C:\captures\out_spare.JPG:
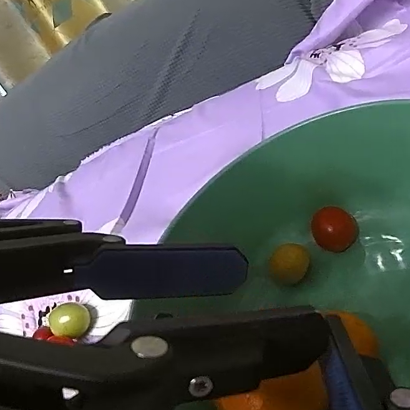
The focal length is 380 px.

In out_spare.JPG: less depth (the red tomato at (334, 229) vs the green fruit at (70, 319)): the red tomato
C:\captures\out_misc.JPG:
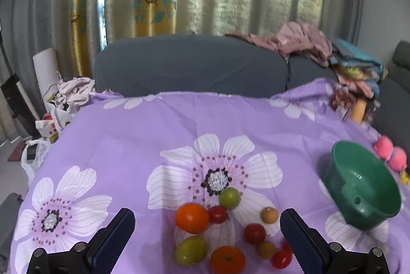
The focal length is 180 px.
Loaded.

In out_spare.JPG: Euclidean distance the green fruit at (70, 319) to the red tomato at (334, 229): 227 mm
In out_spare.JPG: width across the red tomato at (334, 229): 31 mm
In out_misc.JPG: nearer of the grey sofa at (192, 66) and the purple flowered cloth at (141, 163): the purple flowered cloth
